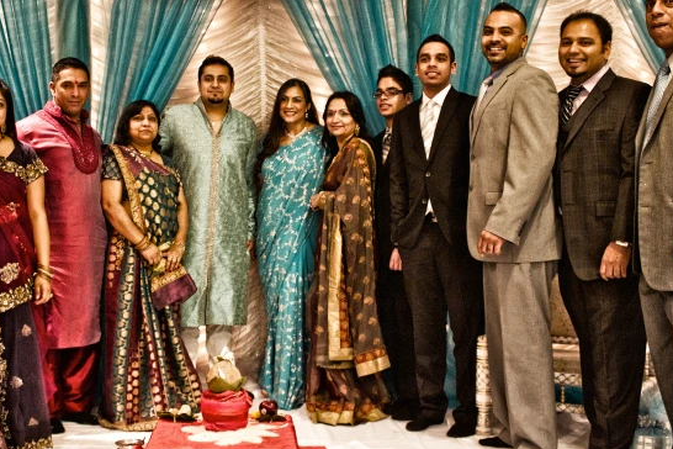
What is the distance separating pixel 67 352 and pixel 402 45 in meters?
2.35

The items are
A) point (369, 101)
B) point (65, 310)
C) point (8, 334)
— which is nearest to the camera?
point (8, 334)

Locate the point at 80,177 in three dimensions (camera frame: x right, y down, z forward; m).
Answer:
(-1.18, -0.22, 3.55)

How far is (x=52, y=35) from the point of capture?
4.14 m

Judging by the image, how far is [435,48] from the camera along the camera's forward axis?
3584 millimetres

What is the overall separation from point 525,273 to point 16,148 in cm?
210

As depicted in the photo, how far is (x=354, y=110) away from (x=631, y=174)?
60.0 inches

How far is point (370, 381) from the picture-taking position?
383 centimetres

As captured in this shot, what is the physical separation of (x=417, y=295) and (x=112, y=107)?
187cm

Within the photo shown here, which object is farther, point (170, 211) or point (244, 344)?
point (244, 344)

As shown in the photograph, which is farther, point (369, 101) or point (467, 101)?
point (369, 101)

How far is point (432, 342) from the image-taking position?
3609 mm

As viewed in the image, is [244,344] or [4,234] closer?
[4,234]

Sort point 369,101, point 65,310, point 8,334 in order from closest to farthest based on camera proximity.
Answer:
point 8,334
point 65,310
point 369,101

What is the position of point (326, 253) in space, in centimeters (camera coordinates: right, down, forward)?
(-5, 14, 380)

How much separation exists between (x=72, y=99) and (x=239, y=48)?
1237 mm

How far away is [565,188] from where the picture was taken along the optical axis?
2969 millimetres

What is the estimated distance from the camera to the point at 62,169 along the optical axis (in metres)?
3.50

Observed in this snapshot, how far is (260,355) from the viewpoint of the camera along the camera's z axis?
450cm

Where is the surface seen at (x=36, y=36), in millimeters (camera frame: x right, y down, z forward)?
(-1560, -977, 3960)

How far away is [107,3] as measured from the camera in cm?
422

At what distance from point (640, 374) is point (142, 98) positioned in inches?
107

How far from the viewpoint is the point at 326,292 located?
148 inches
